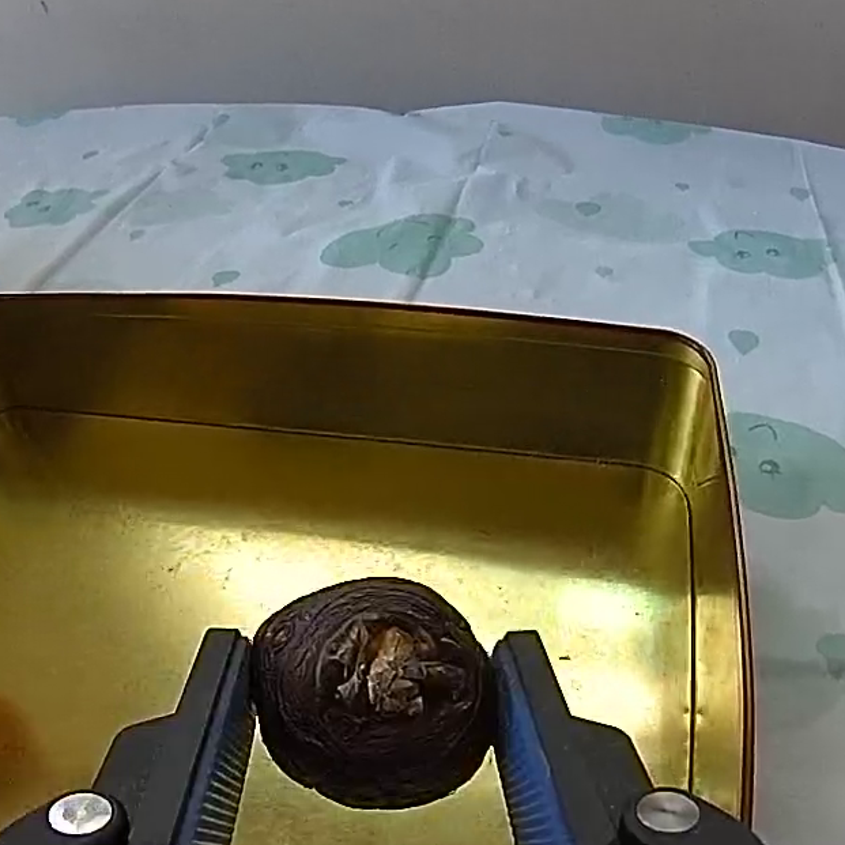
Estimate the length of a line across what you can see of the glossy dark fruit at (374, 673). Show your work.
Actual size ≈ 3.3 cm
Edge pixels: (374, 578), (374, 807)
Apparent size = 807 − 578 = 229 px
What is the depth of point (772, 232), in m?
0.331
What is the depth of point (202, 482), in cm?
24.3
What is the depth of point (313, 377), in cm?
23.8
